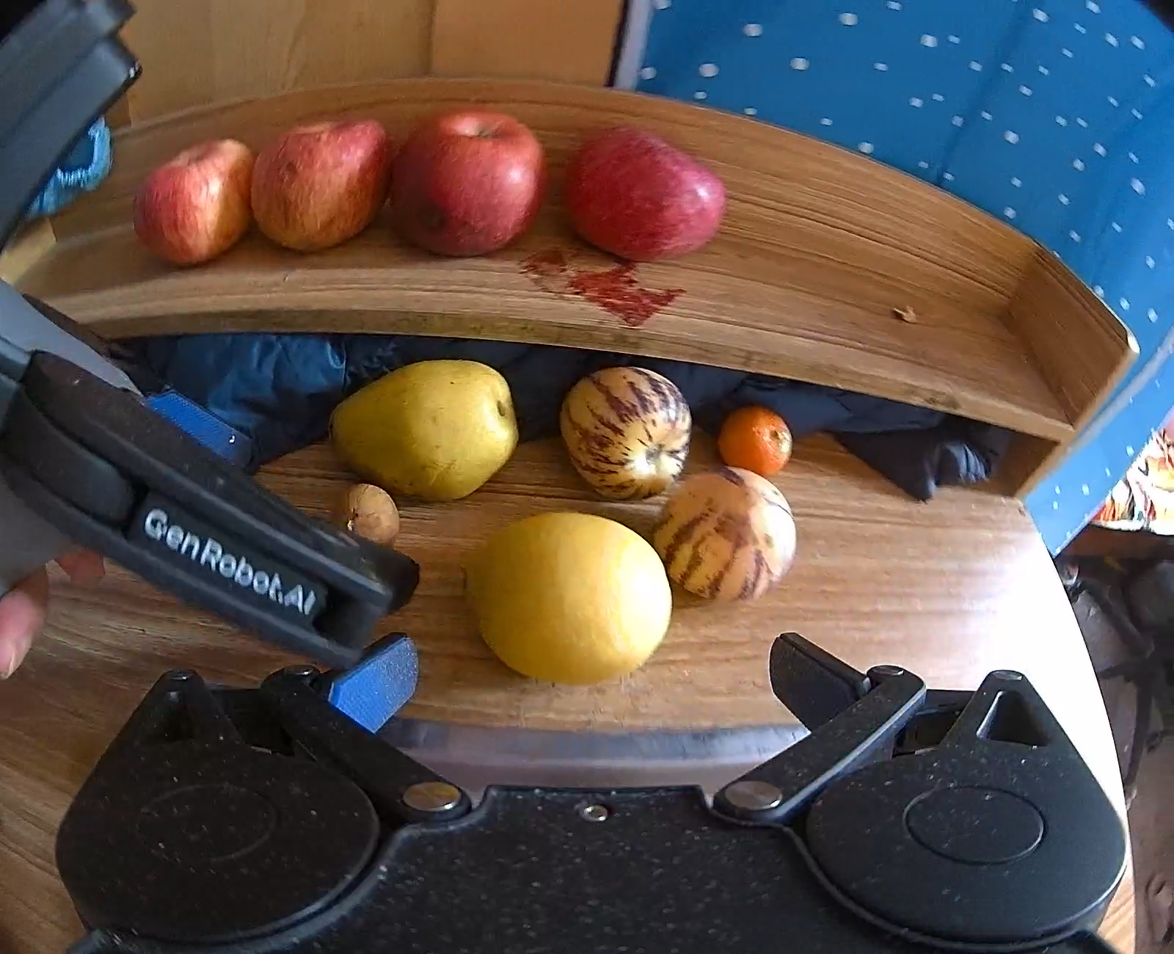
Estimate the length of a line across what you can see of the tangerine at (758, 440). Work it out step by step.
True size ≈ 3.4 cm
Edges: (720, 428), (792, 451)
Apparent size = √((792 − 720)² + (451 − 428)²) = 76 px
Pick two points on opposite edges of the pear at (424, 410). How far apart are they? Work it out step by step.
True size ≈ 5.1 cm
Edges: (424, 361), (424, 500)
Apparent size = 500 − 361 = 139 px
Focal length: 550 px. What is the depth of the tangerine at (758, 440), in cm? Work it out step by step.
Depth = focal length × true size / apparent size = 550 × 3.4 / 76 = 24.6 cm
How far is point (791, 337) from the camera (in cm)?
21.1
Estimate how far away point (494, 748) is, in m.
0.149
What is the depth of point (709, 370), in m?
0.228
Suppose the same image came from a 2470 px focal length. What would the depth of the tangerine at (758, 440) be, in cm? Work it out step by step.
Depth = focal length × true size / apparent size = 2470 × 3.4 / 76 = 110.5 cm
